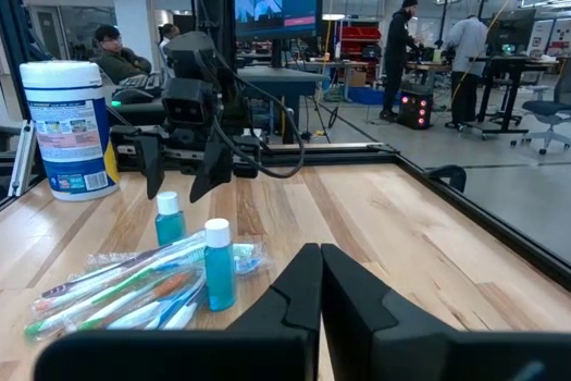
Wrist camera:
On the horizontal axis of the image, the gripper is positioned relative to the small teal bottle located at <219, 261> on the right.
In image terms, to be aligned with the gripper, the white cap located at <216, 226> must travel to the right.
